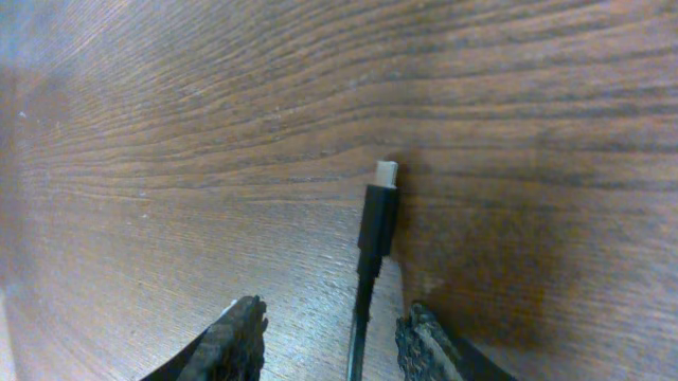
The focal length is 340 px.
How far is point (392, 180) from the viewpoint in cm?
9.4

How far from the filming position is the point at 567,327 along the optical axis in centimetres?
7.5

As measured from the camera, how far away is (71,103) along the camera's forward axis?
271 mm

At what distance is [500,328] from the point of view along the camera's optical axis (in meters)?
0.084

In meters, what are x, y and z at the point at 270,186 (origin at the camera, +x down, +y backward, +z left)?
(-0.001, -0.132, 0.025)

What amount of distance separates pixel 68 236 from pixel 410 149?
1.155 ft

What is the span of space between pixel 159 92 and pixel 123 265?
0.431ft

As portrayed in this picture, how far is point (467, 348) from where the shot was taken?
0.213 ft

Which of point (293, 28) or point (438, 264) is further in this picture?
point (293, 28)

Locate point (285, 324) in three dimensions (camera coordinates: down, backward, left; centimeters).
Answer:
(5.3, -13.5, 2.0)

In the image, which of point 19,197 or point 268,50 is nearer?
point 268,50

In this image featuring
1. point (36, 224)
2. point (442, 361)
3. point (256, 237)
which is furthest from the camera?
point (36, 224)

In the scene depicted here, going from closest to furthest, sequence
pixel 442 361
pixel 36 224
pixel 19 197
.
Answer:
1. pixel 442 361
2. pixel 36 224
3. pixel 19 197

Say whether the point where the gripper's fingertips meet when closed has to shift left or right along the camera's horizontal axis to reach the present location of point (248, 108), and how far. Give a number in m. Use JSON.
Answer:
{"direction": "left", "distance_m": 0.034}

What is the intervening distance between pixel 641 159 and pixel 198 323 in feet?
0.620

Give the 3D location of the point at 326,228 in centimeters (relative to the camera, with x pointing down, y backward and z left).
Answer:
(1.3, -11.6, 0.3)

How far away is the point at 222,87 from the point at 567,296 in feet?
0.452

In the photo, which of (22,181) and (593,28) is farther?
(22,181)

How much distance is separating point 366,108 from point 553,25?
4.9 cm

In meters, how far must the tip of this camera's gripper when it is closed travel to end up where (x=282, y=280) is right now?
0.044

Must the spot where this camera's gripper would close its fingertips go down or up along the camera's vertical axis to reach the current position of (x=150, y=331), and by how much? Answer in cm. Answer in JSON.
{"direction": "down", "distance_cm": 5.7}

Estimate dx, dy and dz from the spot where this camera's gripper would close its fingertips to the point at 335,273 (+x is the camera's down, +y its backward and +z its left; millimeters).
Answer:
(-6, -21, 0)

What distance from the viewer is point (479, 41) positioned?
0.264ft

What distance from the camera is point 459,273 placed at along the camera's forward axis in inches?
3.52

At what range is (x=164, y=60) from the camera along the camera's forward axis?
173mm

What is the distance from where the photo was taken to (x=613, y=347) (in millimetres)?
71

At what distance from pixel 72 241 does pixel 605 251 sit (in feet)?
1.254
